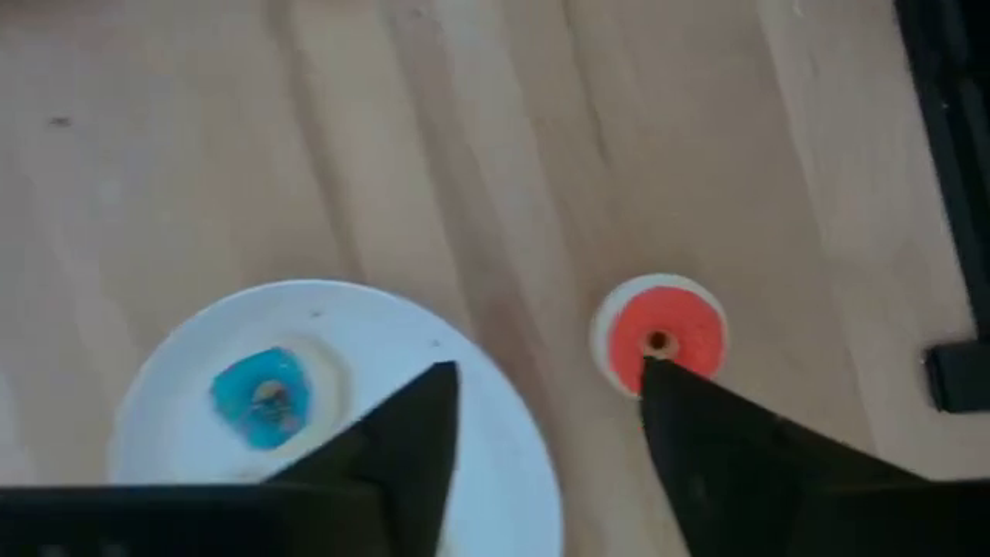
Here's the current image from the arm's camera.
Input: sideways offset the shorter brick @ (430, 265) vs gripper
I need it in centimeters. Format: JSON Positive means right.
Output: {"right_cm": null}
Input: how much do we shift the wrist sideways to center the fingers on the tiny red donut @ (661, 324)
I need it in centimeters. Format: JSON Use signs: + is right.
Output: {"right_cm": 5.1}
